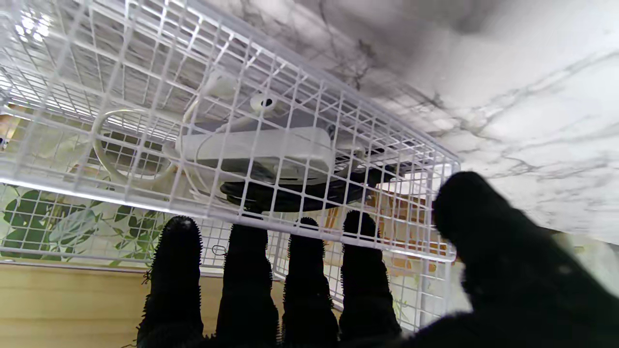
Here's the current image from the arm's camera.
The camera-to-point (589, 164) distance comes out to 237 mm.
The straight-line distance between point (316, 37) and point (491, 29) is 83 mm.
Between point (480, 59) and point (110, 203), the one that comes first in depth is point (480, 59).
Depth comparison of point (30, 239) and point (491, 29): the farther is point (30, 239).
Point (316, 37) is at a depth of 143 mm.
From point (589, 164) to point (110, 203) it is 772 mm.
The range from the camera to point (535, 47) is 125 mm.
